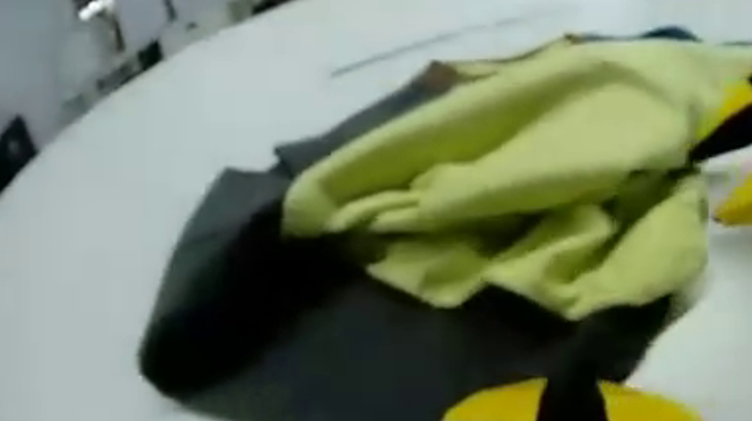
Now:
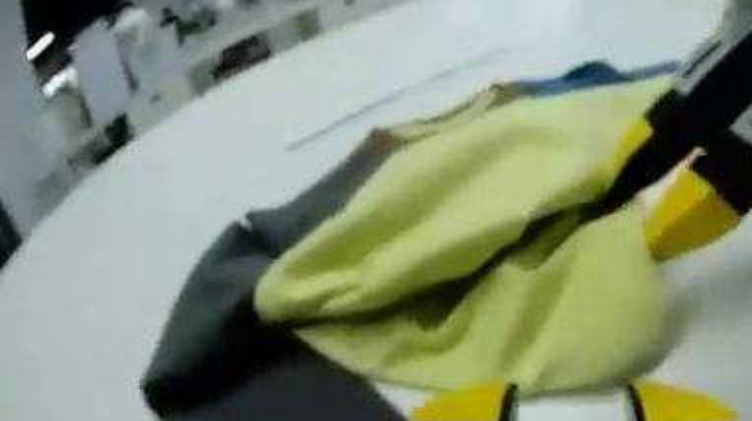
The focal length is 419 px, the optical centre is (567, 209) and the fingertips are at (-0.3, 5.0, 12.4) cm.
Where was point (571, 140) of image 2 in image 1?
[659, 92]
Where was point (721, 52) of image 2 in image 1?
out of view
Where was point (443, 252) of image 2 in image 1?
[513, 185]
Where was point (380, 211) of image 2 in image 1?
[442, 137]
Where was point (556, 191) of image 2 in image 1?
[642, 139]
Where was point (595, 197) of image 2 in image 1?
[683, 148]
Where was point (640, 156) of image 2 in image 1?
[738, 118]
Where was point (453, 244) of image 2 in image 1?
[524, 178]
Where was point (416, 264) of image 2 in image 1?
[481, 192]
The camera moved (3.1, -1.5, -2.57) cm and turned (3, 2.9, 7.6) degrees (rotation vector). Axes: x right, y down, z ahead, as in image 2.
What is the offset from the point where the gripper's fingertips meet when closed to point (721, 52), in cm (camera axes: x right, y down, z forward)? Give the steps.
Match in image 1: out of view, so can't triangulate
Depth ≈ 17.9 cm
Right of the camera ≈ 7.3 cm
Down from the camera ≈ -7.5 cm
Offset = (right, down, depth) − fingertips = (7.3, -7.5, 17.9) − (-0.3, 5.0, 12.4) = (7.6, -12.5, 5.5) cm
Would closing now pinch that exact spot? no
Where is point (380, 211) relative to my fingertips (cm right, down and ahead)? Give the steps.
Match in image 1: (442, 137)
Lens distortion: too large to triangulate
Depth ≈ 18.9 cm
Right of the camera ≈ -9.1 cm
Down from the camera ≈ 0.1 cm
Offset = (right, down, depth) − fingertips = (-9.1, 0.1, 18.9) − (-0.3, 5.0, 12.4) = (-8.8, -4.9, 6.5) cm
Would closing now pinch that exact spot? no
